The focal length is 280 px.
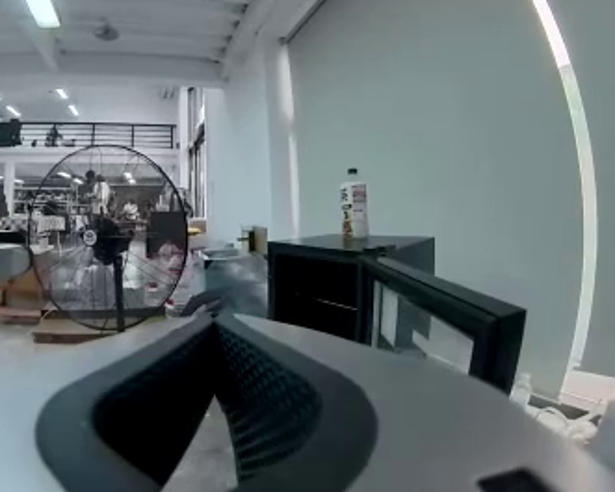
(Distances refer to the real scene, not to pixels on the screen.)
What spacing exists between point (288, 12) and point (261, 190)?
1545 millimetres

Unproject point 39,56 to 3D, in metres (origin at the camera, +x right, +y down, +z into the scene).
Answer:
(-2.974, -2.103, 1.719)

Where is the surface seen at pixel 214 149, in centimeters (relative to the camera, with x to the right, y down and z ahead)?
(-125.6, -133.6, 357.1)

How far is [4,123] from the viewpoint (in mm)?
2336

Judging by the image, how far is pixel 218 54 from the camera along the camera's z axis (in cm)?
279.3

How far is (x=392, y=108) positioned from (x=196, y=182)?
3.370m

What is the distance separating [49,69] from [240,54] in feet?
7.666

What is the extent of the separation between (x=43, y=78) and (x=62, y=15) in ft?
3.234

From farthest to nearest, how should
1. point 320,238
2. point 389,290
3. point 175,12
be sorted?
1. point 175,12
2. point 320,238
3. point 389,290

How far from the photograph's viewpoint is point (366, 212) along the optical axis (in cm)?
95.9

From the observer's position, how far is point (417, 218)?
4.542 feet

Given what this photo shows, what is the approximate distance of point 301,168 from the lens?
7.291ft

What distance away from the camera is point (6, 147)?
2454 millimetres

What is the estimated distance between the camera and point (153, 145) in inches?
140.31

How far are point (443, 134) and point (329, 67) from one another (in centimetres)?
100.2

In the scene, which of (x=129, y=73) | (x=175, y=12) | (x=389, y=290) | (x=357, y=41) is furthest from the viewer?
(x=129, y=73)

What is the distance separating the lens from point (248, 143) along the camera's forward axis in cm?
259.1

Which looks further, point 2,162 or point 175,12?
point 2,162

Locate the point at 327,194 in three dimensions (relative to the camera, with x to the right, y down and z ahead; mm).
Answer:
(149, -356, 1977)

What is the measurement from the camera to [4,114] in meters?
2.309

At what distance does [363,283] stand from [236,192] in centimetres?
256.2

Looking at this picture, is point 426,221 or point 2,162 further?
point 2,162

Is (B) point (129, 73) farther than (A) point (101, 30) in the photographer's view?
Yes
